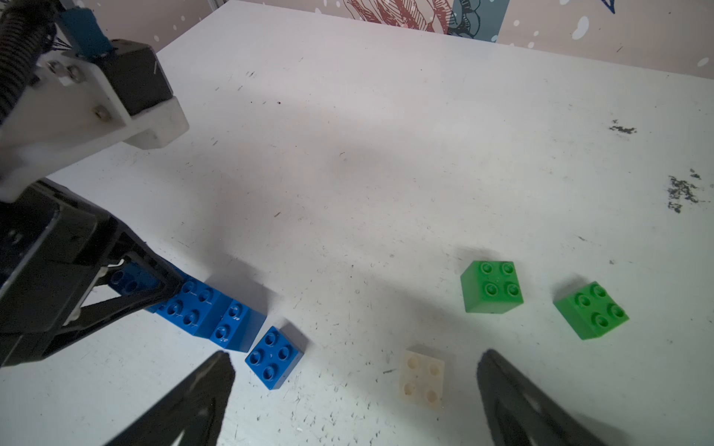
Compared with the jaws, the stepped blue block @ x=234, y=335 is off to the left.
Depth-wise, along the approach, the blue brick @ x=273, y=358 lies in front of the fingers by 7.0 cm.
In camera coordinates, the stepped blue block @ x=234, y=335 has a depth of 19.3 cm.
The blue brick @ x=273, y=358 lies to the gripper's left.
